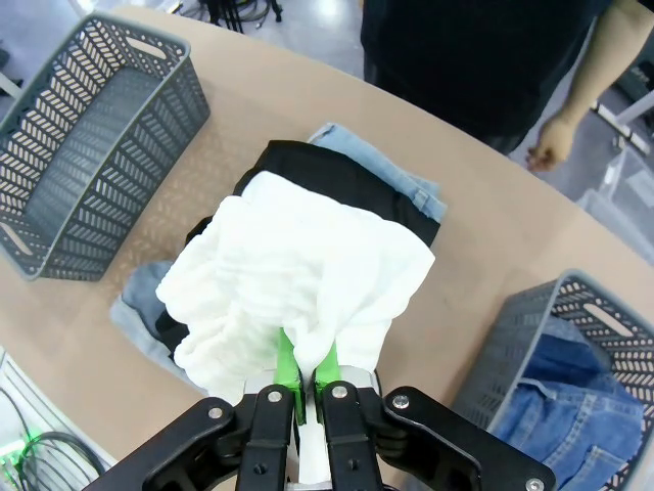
The depth of point (97,449) is 51 centimeters.
Point (584,289) is at a depth of 30 centimeters.
The real-world distance between point (97,449) and point (381,184) is approximately 64 centimeters.
The actual distance between point (274,335) and point (233,28) is close to 148 centimeters.
Measured from the camera, point (152,179) is 41 centimeters away.
Point (77,279) lies at roughly 37 centimeters from the camera.
